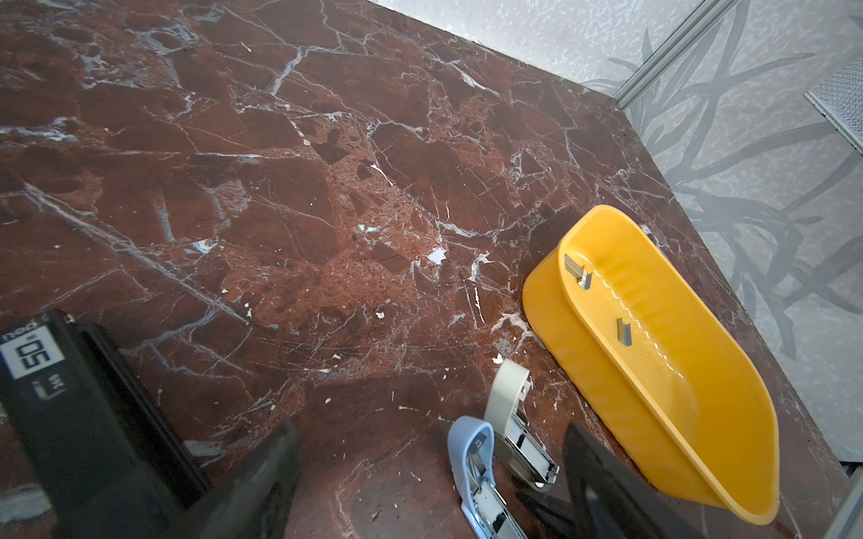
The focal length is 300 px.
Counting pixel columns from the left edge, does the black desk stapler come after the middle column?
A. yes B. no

B

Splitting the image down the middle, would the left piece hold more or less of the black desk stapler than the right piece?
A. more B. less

A

